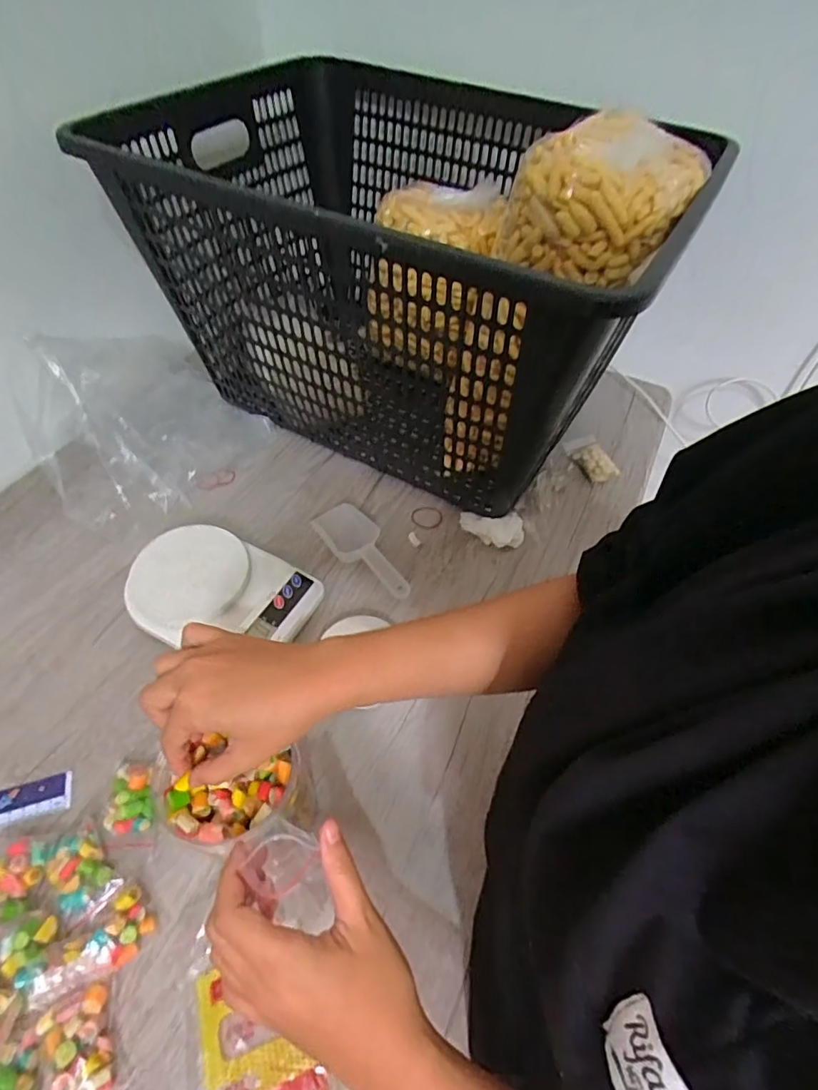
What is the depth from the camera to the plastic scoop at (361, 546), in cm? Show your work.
Edges: (323, 513), (407, 597)
Physical span across the view ≈ 12.9 cm
Span in the image = √((407 − 323)² + (597 − 513)²) = 119 px
Focal length ≈ 530 px
Depth = focal length × physical span / span in the image = 530 × 12.9 / 119 = 57.5 cm
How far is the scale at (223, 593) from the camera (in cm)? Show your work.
Edges: (122, 591), (324, 591)
Physical span across the view ≈ 20.0 cm
Span in the image = 324 − 122 = 202 px
Depth = focal length × physical span / span in the image = 530 × 20.0 / 202 = 52.5 cm
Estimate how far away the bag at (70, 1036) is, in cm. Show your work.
Edges: (94, 983), (94, 1089)
Physical span across the view ≈ 6.7 cm
Span in the image = 1089 − 983 = 106 px
Depth = focal length × physical span / span in the image = 530 × 6.7 / 106 = 33.5 cm
